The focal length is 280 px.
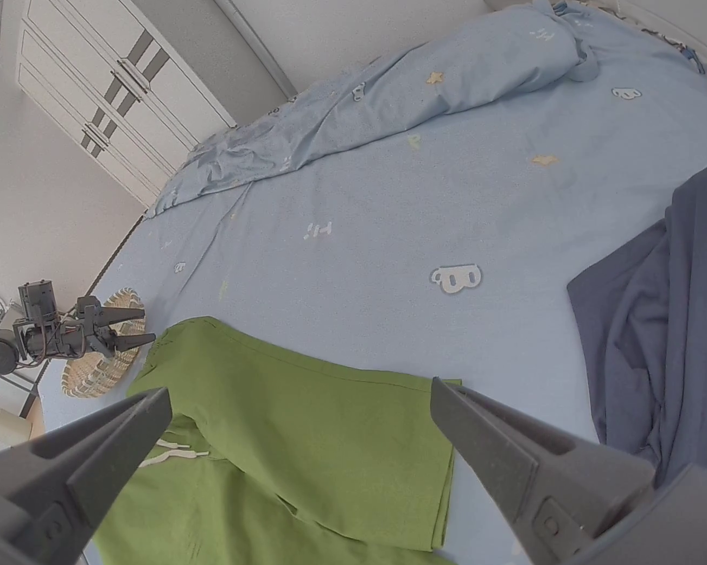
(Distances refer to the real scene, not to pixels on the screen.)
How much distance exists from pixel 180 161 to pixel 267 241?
148.9cm

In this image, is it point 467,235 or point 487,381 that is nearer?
point 487,381

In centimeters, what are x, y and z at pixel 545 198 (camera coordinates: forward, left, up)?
(28.6, -22.1, 8.8)

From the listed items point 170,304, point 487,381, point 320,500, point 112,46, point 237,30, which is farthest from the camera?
point 237,30

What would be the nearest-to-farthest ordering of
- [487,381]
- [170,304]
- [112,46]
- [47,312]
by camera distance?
[487,381], [47,312], [170,304], [112,46]

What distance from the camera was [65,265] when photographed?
1.74 metres

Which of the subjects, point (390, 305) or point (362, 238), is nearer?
point (390, 305)

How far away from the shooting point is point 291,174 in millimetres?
596

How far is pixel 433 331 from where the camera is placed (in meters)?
0.27

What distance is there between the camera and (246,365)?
31.5 centimetres

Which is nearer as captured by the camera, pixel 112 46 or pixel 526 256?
pixel 526 256

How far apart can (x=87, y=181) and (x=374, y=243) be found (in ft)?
8.98

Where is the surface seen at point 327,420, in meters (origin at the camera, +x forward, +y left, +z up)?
(0.237, 0.019, -0.122)

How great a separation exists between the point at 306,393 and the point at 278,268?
0.22m

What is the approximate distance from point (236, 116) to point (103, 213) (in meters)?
1.83

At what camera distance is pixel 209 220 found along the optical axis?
663 mm

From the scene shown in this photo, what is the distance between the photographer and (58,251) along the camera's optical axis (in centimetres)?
163.7

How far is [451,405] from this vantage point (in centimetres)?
8.9

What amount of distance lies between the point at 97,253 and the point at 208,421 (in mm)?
2827

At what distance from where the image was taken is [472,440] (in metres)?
0.08

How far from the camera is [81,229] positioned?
1730 mm

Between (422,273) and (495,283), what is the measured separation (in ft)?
0.25

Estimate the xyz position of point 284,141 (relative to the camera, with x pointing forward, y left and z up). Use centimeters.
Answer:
(61.4, 16.0, 34.2)
